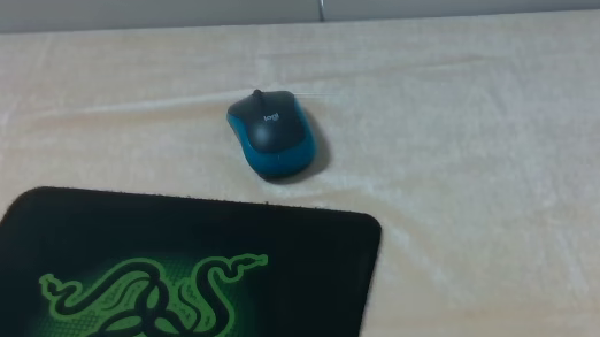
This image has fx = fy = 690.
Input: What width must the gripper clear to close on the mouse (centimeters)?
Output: 5.4 cm
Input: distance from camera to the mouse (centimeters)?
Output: 51.1 cm
